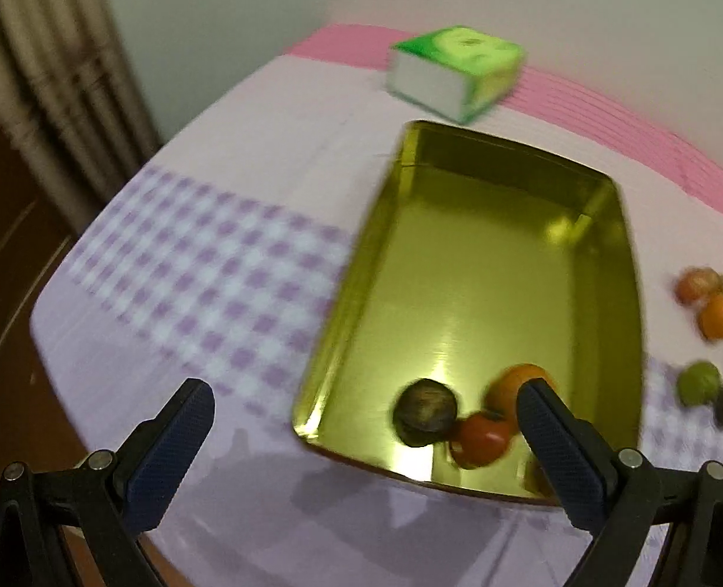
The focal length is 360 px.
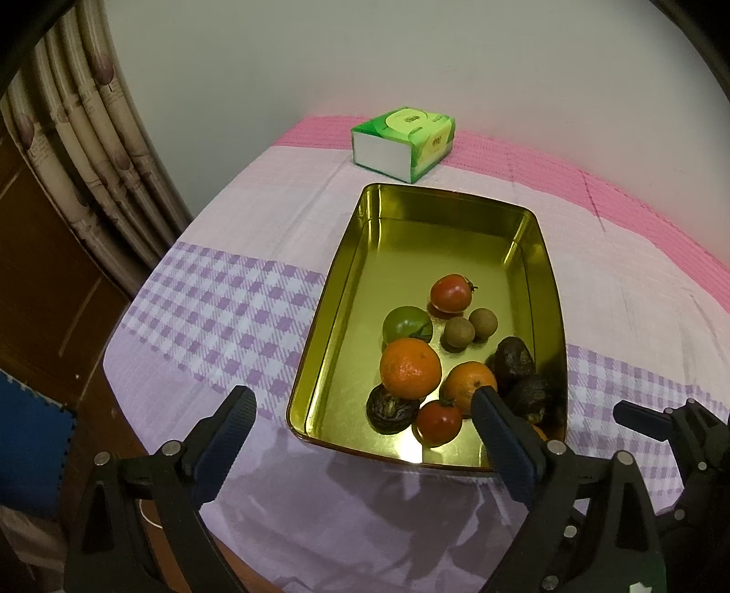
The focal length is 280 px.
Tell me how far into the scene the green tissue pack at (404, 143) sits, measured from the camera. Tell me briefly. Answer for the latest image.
I'd estimate 11.6 inches.
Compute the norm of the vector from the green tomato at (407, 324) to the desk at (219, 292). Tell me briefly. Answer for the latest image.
Close to 7.6 inches.
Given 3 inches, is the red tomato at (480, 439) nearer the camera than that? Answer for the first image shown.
no
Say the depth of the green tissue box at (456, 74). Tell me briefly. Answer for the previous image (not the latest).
The green tissue box at (456, 74) sits about 11.3 inches away.
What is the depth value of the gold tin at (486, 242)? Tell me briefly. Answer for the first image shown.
Depth: 10.0 inches.
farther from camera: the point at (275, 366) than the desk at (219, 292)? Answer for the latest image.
no
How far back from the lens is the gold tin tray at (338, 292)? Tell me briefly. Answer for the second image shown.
8.9 inches or so.
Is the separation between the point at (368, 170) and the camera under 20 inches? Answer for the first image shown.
yes
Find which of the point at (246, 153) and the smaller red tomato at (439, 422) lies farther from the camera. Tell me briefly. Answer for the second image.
The farther one is the point at (246, 153).
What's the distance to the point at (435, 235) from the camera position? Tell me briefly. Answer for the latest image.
The point at (435, 235) sits about 11.1 inches away.
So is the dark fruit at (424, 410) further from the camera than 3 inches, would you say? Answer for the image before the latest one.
yes
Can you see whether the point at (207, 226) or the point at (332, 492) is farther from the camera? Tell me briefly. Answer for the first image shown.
The point at (207, 226) is further away.
